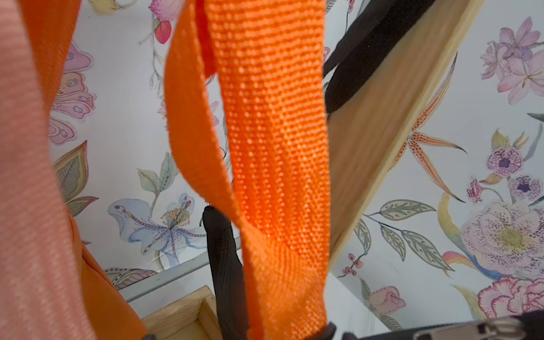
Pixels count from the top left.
camera-to-surface at (420, 151) distance = 51.1 cm
depth at the surface at (349, 221) = 20.6 cm
Euclidean distance the surface at (64, 101) to the surface at (516, 15) = 54.0 cm
depth difference (the surface at (516, 15) farther than the surface at (411, 37)) = 25.2 cm
the surface at (177, 206) observed depth = 46.9 cm
